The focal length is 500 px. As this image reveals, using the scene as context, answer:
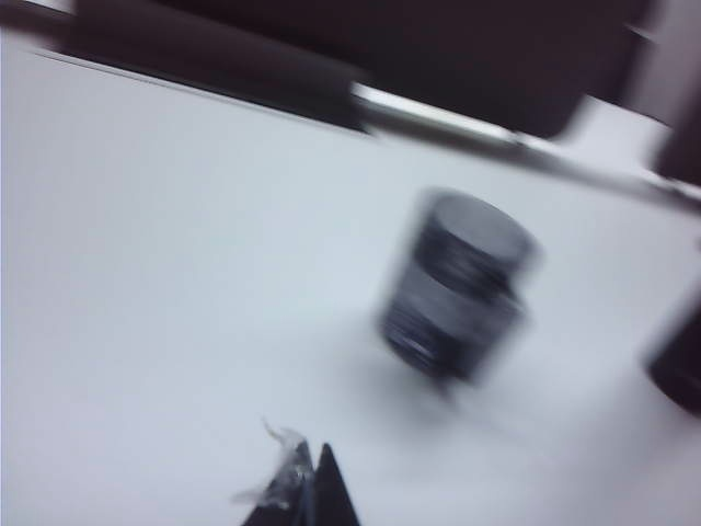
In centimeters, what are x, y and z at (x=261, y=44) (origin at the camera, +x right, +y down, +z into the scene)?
(-12.6, -28.0, 63.7)

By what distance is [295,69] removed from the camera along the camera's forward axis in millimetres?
665

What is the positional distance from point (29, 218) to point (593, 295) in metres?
0.49

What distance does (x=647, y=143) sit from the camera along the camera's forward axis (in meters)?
1.38

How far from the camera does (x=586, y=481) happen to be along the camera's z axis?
0.30 m

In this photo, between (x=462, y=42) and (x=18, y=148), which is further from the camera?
(x=462, y=42)

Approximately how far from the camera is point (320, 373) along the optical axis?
0.30m

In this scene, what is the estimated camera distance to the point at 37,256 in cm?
29.2

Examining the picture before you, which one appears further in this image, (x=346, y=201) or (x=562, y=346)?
(x=346, y=201)

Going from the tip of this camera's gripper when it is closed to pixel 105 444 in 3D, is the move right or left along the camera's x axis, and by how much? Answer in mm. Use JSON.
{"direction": "left", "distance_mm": 103}

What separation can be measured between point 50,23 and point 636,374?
0.71 metres

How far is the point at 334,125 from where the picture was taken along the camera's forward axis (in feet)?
2.09

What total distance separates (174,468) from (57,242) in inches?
6.63

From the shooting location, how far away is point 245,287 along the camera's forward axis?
0.33 metres

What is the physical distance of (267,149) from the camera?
515 mm

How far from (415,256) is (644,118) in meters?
1.83

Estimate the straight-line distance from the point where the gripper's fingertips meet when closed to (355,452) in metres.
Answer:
0.18

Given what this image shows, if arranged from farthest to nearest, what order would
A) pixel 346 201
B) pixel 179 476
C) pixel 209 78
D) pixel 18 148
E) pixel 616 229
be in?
pixel 616 229, pixel 209 78, pixel 346 201, pixel 18 148, pixel 179 476

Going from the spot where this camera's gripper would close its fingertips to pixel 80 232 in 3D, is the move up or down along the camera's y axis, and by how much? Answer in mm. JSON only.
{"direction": "up", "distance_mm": 58}

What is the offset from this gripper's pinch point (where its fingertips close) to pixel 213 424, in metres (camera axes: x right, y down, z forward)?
(-0.063, 0.041, 0.152)

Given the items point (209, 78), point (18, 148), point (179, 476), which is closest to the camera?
point (179, 476)

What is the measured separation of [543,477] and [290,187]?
314 millimetres

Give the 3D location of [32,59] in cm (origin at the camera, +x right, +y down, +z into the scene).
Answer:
(-32.0, -20.0, 48.6)

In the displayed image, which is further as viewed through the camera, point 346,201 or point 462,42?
point 462,42

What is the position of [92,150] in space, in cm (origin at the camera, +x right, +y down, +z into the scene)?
(-21.4, -9.1, 40.1)

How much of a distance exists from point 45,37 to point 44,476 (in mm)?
518

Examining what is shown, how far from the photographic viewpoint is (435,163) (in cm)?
65.9
